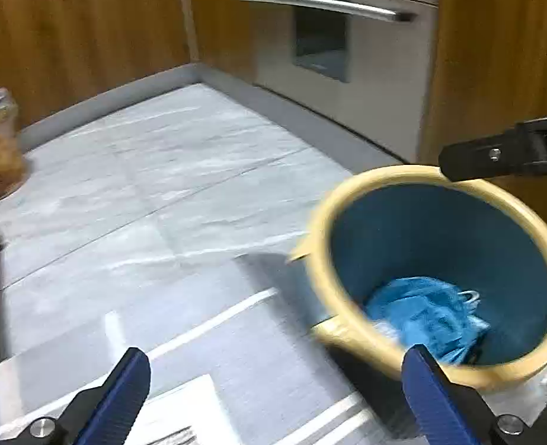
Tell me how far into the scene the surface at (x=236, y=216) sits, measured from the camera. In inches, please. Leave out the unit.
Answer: 29.8
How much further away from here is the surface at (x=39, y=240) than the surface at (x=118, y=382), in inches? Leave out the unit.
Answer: 26.2
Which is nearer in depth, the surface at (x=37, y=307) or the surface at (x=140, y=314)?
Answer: surface at (x=140, y=314)
